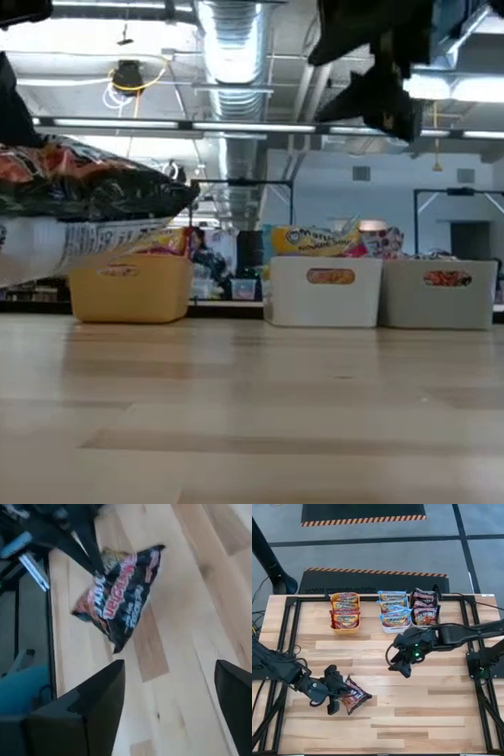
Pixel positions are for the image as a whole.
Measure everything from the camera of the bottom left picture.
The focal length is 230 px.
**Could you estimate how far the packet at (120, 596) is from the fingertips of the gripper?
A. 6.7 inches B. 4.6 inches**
A.

